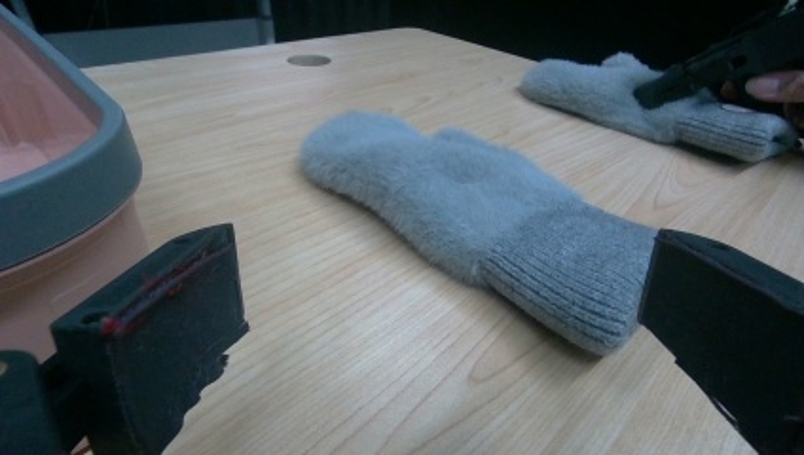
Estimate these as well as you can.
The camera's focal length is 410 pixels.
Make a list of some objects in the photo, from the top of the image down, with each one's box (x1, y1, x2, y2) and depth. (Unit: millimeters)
1. pink plastic bin: [0, 6, 148, 360], 85 mm
2. gray fuzzy mitten: [520, 53, 798, 163], 364 mm
3. gray fuzzy mitten: [300, 112, 656, 355], 201 mm

